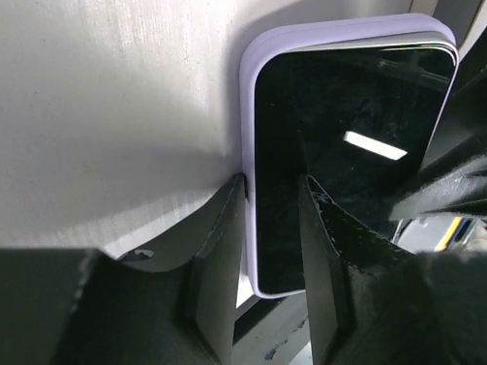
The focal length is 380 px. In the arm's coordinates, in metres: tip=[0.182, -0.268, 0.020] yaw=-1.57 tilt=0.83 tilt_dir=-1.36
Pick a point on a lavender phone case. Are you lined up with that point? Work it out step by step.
Lavender phone case: at (283, 40)
Spot straight below the gripper: (270, 182)
Error right in the picture ≈ 0.006 m
Error up in the picture ≈ 0.058 m
Picture right, in the arm's axes = (cos(yaw), sin(yaw)) = (cos(-1.57), sin(-1.57)) = (0.001, -1.000)
Picture up, in the arm's axes = (-sin(yaw), cos(yaw)) = (1.000, 0.001)
Move = error right · picture right + error up · picture up = 0.006 · (0.001, -1.000) + 0.058 · (1.000, 0.001) = (0.058, -0.006) m
Goal = tip + move = (0.182, -0.268) + (0.058, -0.006) = (0.240, -0.274) m
Length of the move = √(0.058² + (-0.006)²) = 0.058 m
Lined up (within 0.02 m)? 0.058 ≥ 0.02, so no
